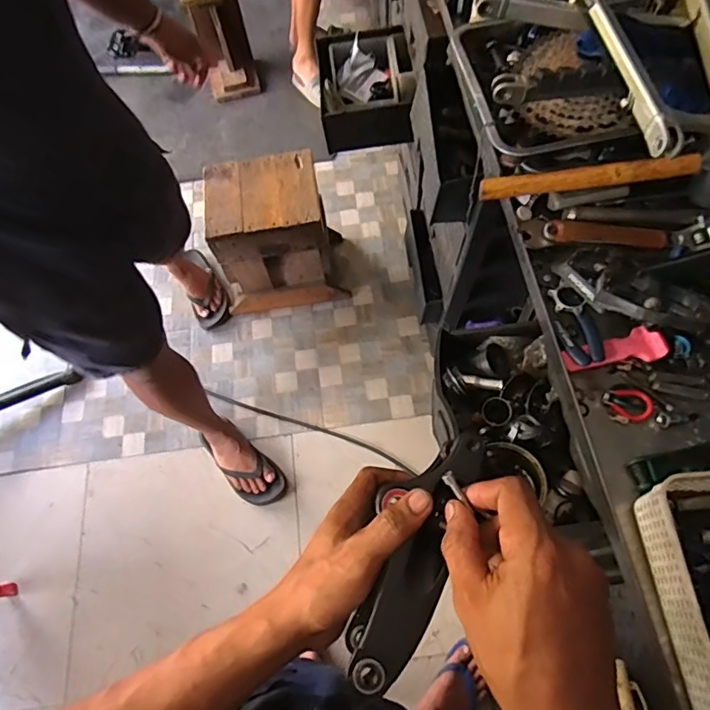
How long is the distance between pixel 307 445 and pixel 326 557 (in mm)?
1142

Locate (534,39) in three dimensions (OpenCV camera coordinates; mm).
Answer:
(261, -458, 753)

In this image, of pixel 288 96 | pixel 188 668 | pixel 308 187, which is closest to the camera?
pixel 188 668

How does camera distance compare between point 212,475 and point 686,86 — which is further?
point 212,475

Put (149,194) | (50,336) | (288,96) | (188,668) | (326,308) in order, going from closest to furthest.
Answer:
(188,668) < (50,336) < (149,194) < (326,308) < (288,96)

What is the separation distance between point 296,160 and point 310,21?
0.760m

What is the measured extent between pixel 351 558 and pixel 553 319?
1.423 feet

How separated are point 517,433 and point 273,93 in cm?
190.1

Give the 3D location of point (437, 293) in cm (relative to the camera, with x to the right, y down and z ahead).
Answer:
(21.3, -15.9, 134.7)

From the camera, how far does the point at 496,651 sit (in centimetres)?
26.9

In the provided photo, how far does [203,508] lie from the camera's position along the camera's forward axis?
1452 mm

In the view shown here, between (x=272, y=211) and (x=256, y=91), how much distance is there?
1.055 m

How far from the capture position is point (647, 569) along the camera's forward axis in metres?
0.521

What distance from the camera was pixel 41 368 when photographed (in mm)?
1769

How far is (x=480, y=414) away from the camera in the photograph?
71.7cm

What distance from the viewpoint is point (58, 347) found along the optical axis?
2.781 ft

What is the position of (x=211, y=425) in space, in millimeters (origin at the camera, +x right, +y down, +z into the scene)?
(-375, 185, 1352)

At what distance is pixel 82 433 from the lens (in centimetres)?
152.0

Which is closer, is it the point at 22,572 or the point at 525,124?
the point at 525,124

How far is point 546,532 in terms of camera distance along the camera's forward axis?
28.1 cm

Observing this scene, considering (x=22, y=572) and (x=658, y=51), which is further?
(x=22, y=572)

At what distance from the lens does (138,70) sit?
2.154 metres

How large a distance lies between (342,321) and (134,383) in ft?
2.402
